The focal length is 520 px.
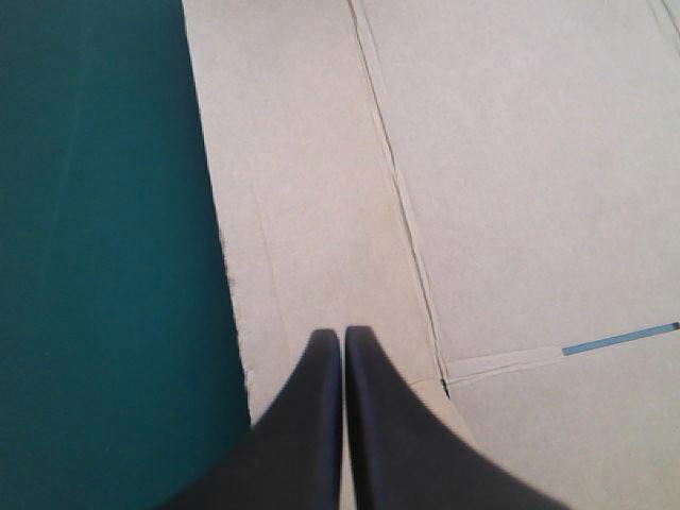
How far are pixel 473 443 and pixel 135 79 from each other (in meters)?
0.27

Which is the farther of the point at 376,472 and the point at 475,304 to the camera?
the point at 475,304

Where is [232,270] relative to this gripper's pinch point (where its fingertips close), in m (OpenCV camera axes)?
(-0.052, -0.011, 0.135)

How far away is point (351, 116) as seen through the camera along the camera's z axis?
29.5 cm

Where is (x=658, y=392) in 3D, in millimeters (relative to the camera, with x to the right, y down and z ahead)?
(157, 80, 259)

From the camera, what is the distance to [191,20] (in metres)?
0.30

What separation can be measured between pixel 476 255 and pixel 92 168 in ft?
0.71

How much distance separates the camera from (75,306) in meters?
0.28

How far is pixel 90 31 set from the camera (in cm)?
32.1

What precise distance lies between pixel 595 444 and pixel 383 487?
0.781ft

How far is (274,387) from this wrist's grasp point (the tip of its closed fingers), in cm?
13.7

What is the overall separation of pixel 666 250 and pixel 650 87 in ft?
0.30

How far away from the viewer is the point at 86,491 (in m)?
0.26

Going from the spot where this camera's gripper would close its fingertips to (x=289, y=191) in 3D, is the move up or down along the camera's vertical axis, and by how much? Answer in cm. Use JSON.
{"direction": "up", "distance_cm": 5.1}

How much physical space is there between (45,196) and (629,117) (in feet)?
1.07

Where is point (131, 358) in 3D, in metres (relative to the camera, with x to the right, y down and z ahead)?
(-0.105, 0.067, 0.271)

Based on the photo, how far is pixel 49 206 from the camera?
294mm

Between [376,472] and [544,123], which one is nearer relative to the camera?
[376,472]

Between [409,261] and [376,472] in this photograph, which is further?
[409,261]

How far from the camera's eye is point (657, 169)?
284 millimetres

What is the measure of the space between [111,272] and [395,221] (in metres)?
0.15

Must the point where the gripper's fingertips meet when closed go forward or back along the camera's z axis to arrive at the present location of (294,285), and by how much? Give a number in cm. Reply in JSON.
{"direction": "forward", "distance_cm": 14.4}

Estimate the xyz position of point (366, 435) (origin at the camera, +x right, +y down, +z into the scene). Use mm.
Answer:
(4, 29, 75)

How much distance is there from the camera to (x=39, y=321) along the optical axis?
0.912ft

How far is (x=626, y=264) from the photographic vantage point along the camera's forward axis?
0.27 metres
